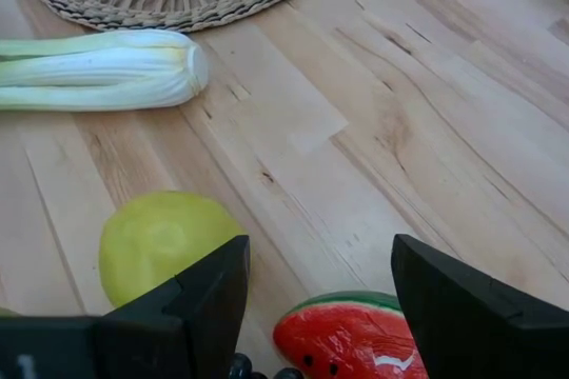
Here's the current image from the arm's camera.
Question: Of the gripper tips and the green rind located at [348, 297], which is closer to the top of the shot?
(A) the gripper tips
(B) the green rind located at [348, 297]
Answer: A

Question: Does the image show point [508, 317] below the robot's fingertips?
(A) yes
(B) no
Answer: A

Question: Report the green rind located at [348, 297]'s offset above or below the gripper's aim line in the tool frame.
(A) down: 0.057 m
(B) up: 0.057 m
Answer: A

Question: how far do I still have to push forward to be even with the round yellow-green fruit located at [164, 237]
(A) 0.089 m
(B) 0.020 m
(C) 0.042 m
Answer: C

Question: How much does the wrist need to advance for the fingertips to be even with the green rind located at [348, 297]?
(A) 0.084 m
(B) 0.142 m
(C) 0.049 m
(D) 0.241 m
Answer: C

